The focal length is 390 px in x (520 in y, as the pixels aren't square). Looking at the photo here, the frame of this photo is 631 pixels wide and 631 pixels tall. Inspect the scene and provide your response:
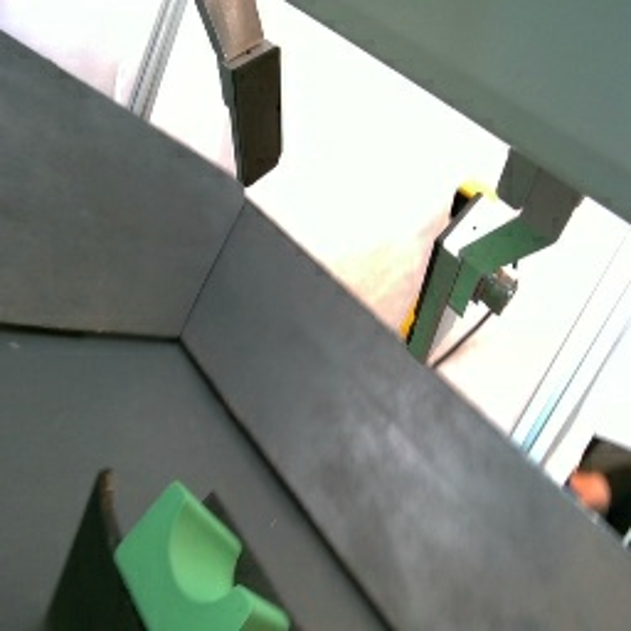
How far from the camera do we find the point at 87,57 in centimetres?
86.8

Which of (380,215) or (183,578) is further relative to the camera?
(380,215)

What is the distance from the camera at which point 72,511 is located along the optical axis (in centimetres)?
25.4

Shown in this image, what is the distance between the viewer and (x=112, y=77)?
91.8cm

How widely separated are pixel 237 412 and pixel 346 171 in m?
0.371

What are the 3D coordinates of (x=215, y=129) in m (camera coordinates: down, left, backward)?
(-0.304, 0.198, -0.826)

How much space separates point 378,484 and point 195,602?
0.873ft

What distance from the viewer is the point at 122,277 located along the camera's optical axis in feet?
1.402

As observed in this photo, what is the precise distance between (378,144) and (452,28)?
1.963 feet

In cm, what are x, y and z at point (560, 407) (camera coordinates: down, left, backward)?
(7.9, -29.7, -44.9)

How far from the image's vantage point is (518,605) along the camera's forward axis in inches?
13.44

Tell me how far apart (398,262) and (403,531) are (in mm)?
312

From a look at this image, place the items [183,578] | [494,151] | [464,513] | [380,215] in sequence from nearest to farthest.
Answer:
[183,578] → [464,513] → [494,151] → [380,215]

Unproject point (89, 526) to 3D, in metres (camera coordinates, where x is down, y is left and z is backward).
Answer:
(0.077, 0.107, -0.188)

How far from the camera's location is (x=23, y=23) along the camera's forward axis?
2.530 feet

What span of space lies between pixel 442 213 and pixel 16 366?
527 millimetres

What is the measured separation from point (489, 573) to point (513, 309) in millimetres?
268

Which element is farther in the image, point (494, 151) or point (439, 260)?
point (494, 151)

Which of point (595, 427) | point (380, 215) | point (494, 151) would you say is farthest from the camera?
point (380, 215)

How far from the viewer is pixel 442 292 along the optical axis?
4.25 inches

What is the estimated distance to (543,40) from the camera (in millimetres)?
57

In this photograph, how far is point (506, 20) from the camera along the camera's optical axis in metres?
0.060

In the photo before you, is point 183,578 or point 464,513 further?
point 464,513
